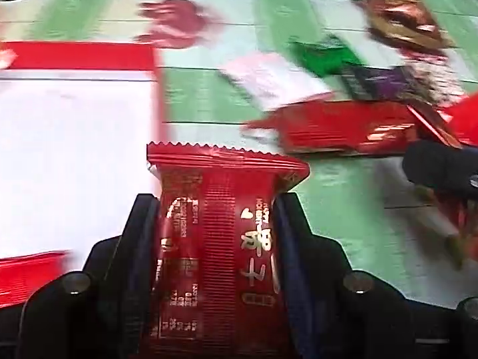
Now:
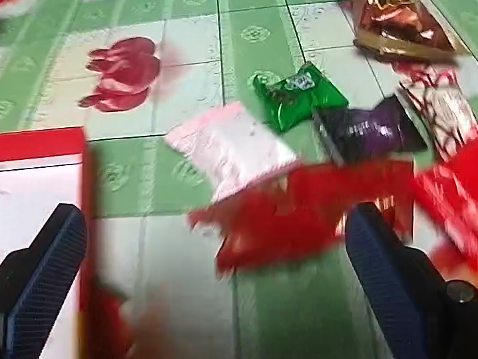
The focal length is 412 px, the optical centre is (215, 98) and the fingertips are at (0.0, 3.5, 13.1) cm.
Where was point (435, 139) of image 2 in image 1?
[431, 98]
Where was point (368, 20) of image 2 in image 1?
[380, 10]
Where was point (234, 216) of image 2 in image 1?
[287, 120]
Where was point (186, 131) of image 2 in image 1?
[237, 64]
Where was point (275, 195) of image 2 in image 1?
[318, 110]
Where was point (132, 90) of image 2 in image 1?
[183, 35]
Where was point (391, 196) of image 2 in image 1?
[405, 124]
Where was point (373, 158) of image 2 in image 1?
[391, 99]
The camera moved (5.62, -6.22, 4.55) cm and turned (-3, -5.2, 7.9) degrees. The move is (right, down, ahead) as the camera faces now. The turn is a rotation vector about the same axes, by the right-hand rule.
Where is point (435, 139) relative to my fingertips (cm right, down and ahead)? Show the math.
Same point in image 1: (431, 98)
Lens distortion: too large to triangulate
Depth by eye ~ 21.7 cm
Right of the camera ~ 13.0 cm
Down from the camera ~ 2.4 cm
Offset = (right, down, depth) - fingertips = (13.0, 2.4, 21.7) - (0.0, 3.5, 13.1) = (13.0, -1.1, 8.6) cm
Between the fingers? no
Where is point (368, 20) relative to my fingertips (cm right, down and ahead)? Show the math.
Same point in image 1: (380, 10)
Lens distortion: too large to triangulate
Depth by eye ~ 28.0 cm
Right of the camera ~ 11.1 cm
Down from the camera ~ -5.6 cm
Offset = (right, down, depth) - fingertips = (11.1, -5.6, 28.0) - (0.0, 3.5, 13.1) = (11.1, -9.1, 14.9) cm
Between the fingers? no
